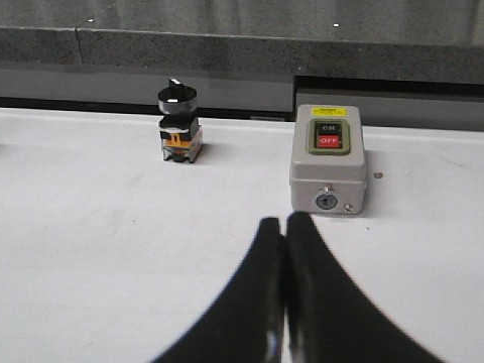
### Suppose the robot wants the grey switch box at <328, 174> dead centre in its view. Should it rotate the camera left or right?
right

### To push the button at <330, 141> off the farther of the photo's left and right edges, which side of it do I poke, right or left?
right

